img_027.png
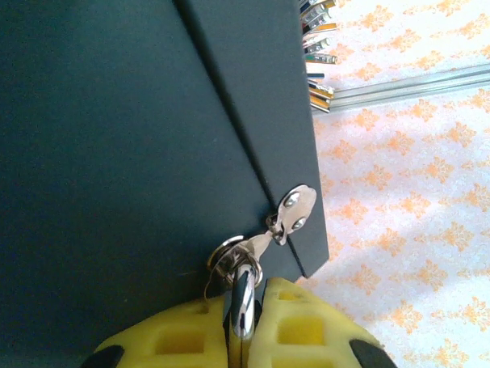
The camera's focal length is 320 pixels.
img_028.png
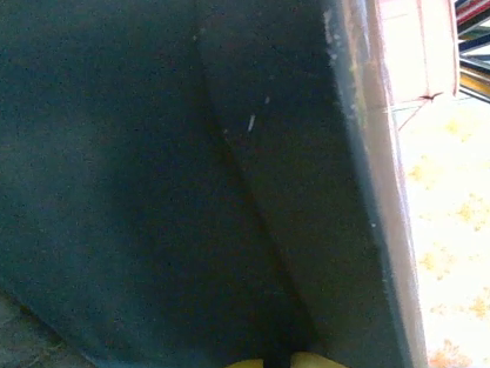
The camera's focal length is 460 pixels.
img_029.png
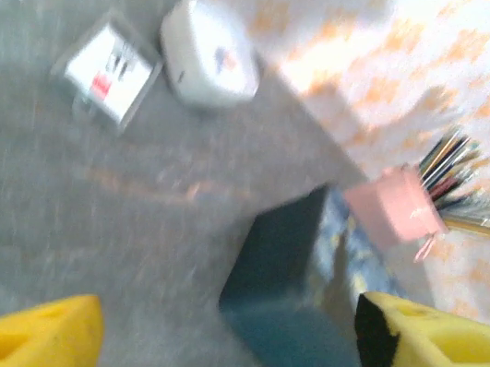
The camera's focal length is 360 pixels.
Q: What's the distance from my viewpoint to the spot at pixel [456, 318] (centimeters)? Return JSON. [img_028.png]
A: {"result_cm": 62.8}
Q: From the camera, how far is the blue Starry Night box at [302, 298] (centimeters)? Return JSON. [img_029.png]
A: {"result_cm": 21.6}
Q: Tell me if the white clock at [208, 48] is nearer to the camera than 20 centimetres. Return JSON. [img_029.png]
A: {"result": false}
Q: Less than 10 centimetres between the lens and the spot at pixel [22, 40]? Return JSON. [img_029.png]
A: {"result": false}
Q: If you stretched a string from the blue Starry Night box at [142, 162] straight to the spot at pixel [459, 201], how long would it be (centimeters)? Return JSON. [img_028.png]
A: {"result_cm": 70.0}
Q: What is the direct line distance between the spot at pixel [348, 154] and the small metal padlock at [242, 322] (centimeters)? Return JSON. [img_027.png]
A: {"result_cm": 71.3}
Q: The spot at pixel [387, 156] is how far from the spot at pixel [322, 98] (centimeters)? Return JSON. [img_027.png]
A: {"result_cm": 43.5}
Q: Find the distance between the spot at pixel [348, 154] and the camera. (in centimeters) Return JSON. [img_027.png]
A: {"result_cm": 73.2}
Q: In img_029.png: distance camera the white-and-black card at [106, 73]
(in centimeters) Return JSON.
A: {"result_cm": 23.9}
